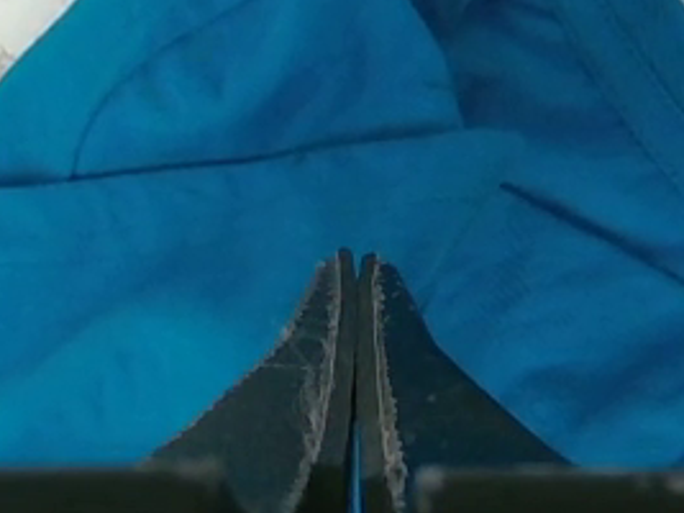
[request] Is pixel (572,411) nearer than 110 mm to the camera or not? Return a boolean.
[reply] False
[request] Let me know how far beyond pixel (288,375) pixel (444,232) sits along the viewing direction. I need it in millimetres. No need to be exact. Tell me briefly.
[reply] Just about 110 mm.
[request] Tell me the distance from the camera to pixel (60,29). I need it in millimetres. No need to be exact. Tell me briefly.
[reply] Roughly 239 mm.
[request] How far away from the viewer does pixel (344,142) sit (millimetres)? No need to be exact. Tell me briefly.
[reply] Depth: 218 mm.
